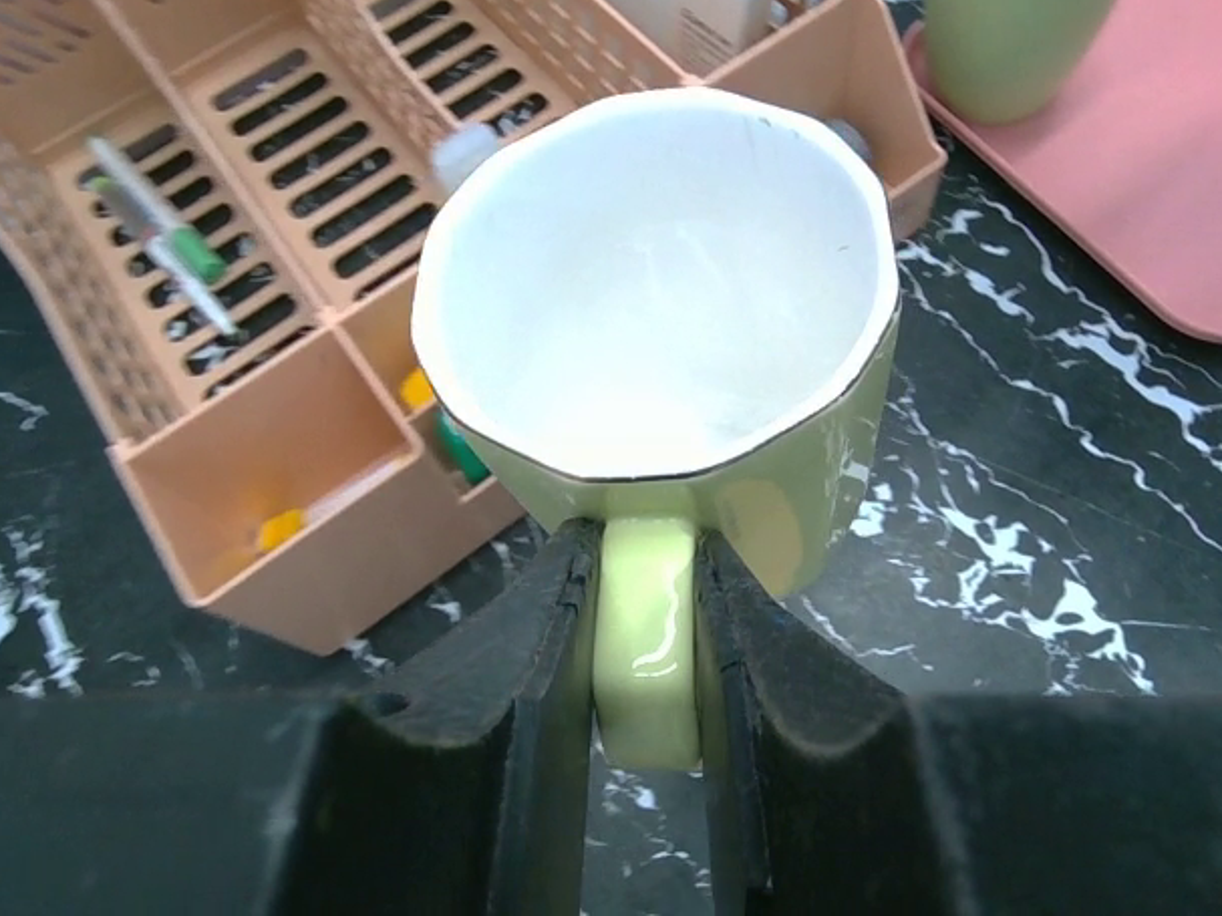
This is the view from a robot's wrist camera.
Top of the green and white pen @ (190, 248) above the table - 0.019 meters
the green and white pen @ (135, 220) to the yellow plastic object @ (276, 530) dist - 0.195 meters
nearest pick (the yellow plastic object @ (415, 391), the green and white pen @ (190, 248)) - The yellow plastic object
